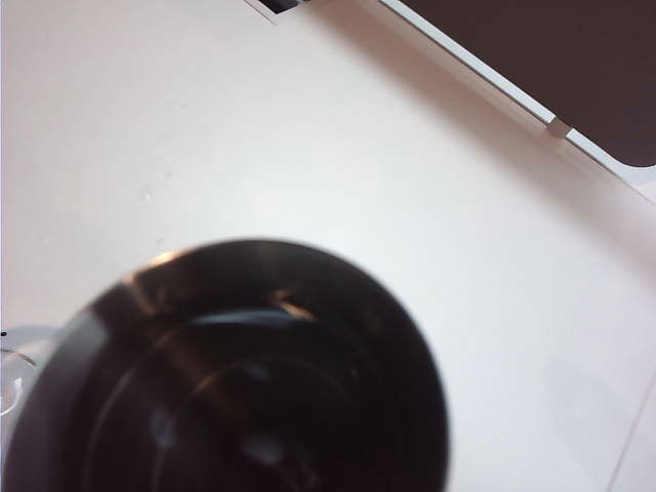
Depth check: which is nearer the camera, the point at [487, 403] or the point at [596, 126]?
the point at [487, 403]
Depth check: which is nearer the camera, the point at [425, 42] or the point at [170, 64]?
the point at [170, 64]
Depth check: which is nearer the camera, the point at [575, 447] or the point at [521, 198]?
the point at [575, 447]
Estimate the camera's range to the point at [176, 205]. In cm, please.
37.4 centimeters
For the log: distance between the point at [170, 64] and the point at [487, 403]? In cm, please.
41.3 centimeters
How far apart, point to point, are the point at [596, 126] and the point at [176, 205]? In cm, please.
43.1 centimeters
